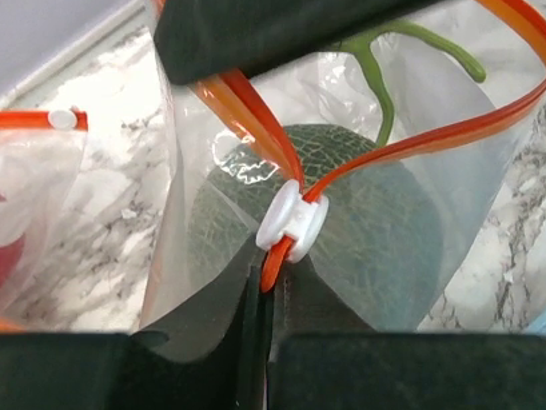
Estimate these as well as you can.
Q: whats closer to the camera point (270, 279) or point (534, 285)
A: That's point (270, 279).
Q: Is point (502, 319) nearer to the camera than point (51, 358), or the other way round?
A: Point (51, 358) is the nearer one.
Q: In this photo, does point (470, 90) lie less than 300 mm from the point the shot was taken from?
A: no
